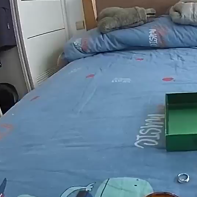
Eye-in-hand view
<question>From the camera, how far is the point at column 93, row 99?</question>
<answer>about 739 mm</answer>
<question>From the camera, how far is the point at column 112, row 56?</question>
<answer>about 1405 mm</answer>
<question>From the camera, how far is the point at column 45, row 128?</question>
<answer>about 627 mm</answer>
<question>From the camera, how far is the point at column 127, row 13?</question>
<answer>about 1484 mm</answer>
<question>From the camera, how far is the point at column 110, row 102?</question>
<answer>about 688 mm</answer>
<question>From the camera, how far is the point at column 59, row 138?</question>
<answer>about 545 mm</answer>
